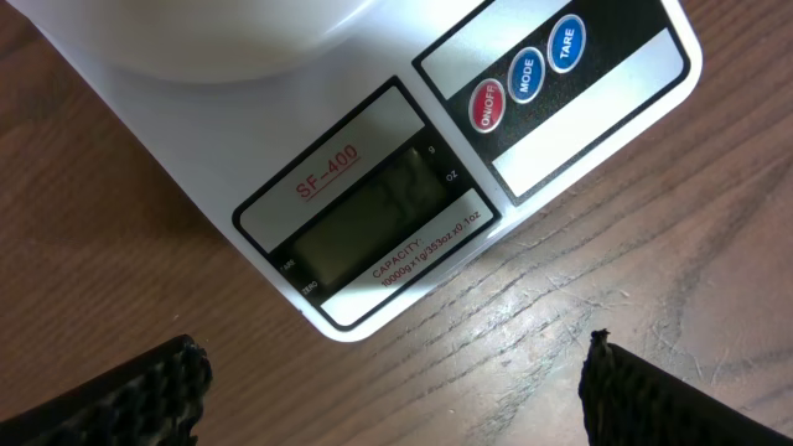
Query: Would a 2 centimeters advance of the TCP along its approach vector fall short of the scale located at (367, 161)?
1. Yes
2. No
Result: 1.
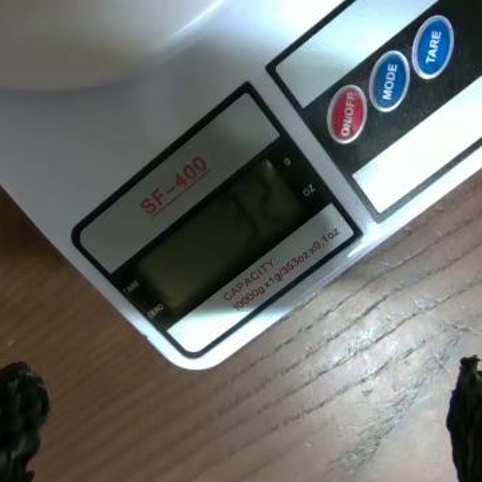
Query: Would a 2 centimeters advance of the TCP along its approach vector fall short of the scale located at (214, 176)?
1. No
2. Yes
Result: 2.
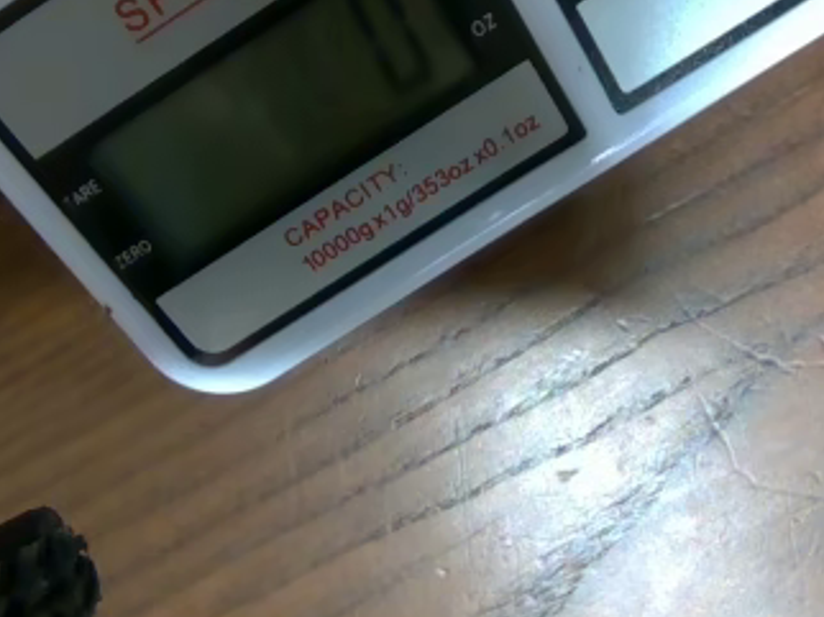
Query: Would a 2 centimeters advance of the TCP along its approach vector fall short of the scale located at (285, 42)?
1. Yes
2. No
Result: 1.
